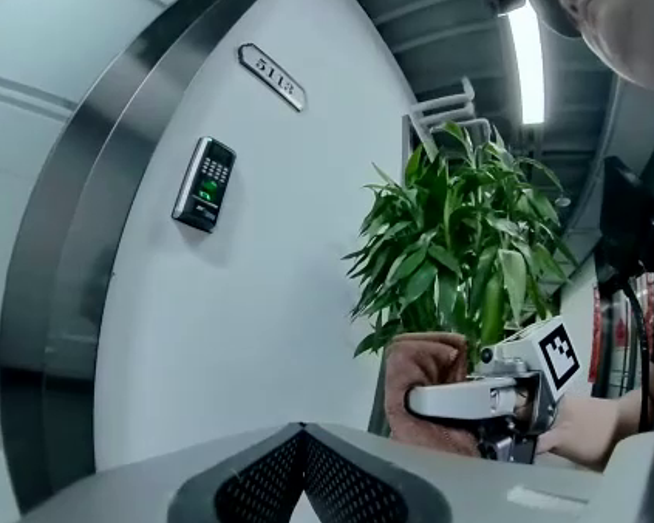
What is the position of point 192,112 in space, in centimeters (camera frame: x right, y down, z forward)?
(-27.4, -33.5, 43.1)

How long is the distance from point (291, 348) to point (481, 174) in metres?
0.679

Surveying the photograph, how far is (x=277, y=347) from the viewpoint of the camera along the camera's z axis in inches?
21.76

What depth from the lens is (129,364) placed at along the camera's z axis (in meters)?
0.288

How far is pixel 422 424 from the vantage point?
165 millimetres

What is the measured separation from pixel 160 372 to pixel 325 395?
0.535m

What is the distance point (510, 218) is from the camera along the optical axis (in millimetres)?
552

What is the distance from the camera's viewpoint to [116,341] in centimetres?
28.1

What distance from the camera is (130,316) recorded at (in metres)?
0.308

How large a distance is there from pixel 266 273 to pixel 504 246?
0.601 meters

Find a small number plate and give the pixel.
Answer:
[272, 76]

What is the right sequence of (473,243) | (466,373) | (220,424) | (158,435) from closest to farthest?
(466,373) < (158,435) < (220,424) < (473,243)

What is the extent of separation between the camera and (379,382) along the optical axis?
1031mm

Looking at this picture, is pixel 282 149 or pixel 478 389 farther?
pixel 282 149

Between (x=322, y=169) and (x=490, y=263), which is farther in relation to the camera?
(x=322, y=169)

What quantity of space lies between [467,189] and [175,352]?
31.06 inches

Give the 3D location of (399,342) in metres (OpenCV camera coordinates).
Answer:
(0.071, 0.076, 0.211)

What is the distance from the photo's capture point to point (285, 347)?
573 millimetres
